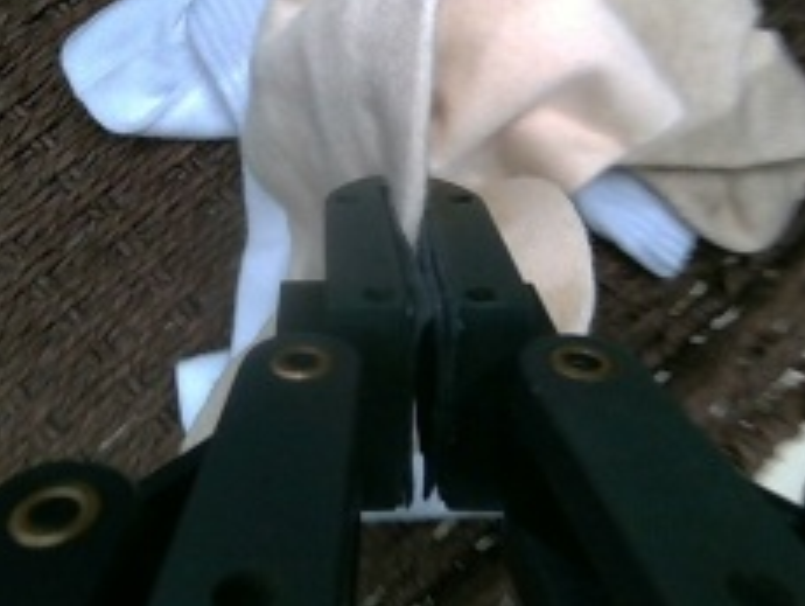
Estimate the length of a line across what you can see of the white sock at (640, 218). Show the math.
Actual size ≈ 1.8 cm
Endpoints: (616, 242), (661, 198)
Size in pixels = sqrt((661 - 616)^2 + (242 - 198)^2) = 63 px
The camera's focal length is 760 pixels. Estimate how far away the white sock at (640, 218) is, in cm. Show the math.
Distance = focal length * actual size / size in pixels = 760 * 1.8 / 63 = 21.7 cm
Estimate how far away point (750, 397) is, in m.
0.182
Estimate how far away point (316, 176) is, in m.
0.158
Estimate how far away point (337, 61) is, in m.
0.130
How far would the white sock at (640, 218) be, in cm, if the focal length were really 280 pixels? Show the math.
Distance = focal length * actual size / size in pixels = 280 * 1.8 / 63 = 8.0 cm
